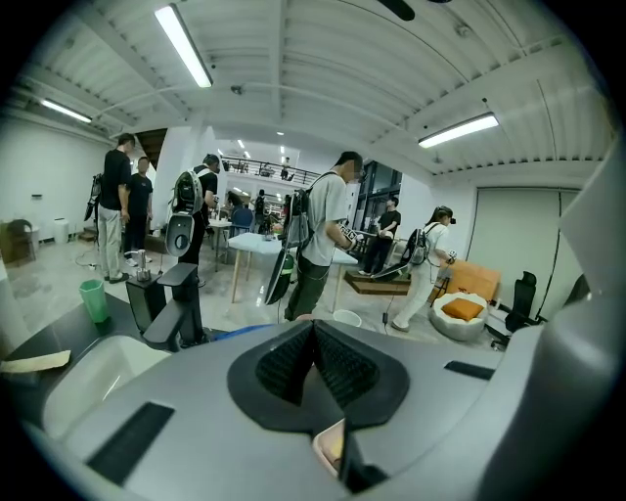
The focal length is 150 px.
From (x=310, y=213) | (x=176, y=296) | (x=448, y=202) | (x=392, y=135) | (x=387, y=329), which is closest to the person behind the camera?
(x=176, y=296)

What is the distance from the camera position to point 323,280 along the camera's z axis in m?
1.147

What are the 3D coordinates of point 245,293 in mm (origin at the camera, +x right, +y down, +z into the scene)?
(-935, 623, 1922)

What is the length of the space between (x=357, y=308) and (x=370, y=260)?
4.808ft

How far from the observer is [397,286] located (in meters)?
3.090

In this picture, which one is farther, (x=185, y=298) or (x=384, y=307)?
(x=384, y=307)

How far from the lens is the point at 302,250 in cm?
113.2

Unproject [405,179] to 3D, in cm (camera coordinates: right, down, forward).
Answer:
(322.3, -238.6, 438.9)

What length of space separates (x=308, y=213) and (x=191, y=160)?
2830 millimetres

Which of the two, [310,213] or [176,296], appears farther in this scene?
[310,213]

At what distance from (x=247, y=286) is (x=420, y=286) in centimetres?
239.6

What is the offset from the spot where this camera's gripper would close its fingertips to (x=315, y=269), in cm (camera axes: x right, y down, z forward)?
(1.6, 10.6, 99.3)

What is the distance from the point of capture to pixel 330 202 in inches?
38.63

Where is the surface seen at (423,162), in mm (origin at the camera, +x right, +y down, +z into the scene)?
(2682, -2074, 2817)

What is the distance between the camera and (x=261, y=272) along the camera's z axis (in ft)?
8.898

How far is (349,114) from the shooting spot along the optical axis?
1.988 metres

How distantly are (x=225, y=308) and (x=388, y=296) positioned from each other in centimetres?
290.3

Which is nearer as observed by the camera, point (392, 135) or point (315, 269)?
point (315, 269)

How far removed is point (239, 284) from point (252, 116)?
3.004 m

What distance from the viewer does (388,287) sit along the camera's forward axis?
3.004 m

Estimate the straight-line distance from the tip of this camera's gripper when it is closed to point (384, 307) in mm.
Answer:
2685

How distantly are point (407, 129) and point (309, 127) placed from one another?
69.64 inches

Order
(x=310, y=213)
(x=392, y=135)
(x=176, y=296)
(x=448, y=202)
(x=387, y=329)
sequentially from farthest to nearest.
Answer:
(x=448, y=202), (x=392, y=135), (x=387, y=329), (x=310, y=213), (x=176, y=296)

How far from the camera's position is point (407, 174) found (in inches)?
122.91

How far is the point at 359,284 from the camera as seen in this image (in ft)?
9.643

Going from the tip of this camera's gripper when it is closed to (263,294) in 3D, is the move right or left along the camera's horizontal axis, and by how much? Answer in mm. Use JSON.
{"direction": "left", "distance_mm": 700}

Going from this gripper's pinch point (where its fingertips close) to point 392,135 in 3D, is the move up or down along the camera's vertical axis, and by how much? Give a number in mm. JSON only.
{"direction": "up", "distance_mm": 2099}
